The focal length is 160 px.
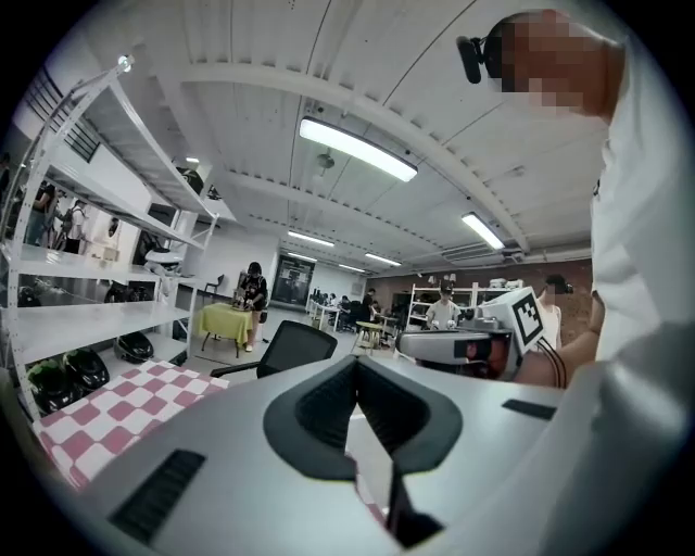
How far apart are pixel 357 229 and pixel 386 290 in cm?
207.8

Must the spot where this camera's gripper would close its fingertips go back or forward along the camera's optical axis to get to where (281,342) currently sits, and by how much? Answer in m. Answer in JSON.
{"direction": "forward", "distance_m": 0.910}

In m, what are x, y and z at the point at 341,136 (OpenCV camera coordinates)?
(-0.062, -1.218, 1.147)

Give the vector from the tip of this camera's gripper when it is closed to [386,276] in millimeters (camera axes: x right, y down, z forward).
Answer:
(1138, -108, 4848)

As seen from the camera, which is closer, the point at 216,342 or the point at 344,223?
the point at 216,342

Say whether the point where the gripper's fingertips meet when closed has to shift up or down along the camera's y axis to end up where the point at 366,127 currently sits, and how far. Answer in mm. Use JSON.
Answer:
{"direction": "up", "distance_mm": 1602}

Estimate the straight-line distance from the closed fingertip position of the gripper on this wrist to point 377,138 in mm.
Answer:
2073

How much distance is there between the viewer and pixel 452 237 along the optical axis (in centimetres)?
318.5

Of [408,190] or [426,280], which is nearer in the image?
[408,190]

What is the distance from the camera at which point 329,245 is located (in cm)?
453.8

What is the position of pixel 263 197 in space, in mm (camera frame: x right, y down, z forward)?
(-1772, -1687, 2982)

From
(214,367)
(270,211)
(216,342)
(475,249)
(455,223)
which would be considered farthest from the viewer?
(270,211)

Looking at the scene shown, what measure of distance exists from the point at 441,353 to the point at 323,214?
3.60 m

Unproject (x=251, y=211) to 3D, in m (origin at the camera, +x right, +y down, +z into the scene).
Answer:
(-2.493, -1.720, 3.678)

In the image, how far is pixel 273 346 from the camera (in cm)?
100.9

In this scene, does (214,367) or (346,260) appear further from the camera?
(346,260)

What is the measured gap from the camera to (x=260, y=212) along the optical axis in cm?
368.3

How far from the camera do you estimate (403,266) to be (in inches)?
186.20

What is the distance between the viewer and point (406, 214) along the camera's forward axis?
2847 millimetres

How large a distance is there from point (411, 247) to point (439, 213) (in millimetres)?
1618

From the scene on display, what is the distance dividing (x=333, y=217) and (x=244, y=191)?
6.444ft

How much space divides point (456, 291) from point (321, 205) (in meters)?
3.61

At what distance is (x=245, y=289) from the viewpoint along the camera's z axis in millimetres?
2512

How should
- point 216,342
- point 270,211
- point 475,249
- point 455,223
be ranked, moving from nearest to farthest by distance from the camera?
1. point 216,342
2. point 455,223
3. point 475,249
4. point 270,211

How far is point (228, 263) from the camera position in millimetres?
4387

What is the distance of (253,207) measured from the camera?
136.88 inches

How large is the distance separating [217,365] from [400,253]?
475.2 centimetres
